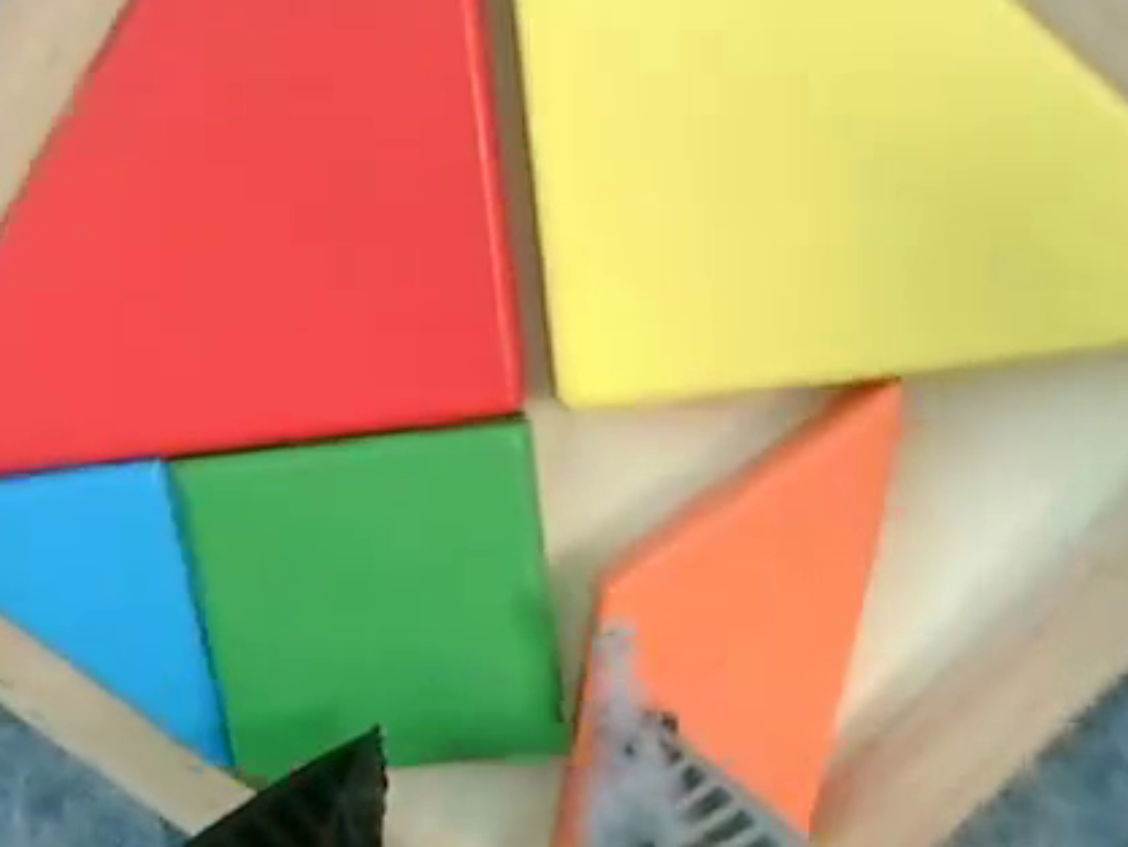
Query: With the gripper opened to 5.7 centimeters, will the green square fit between the fingers?
Result: Yes.
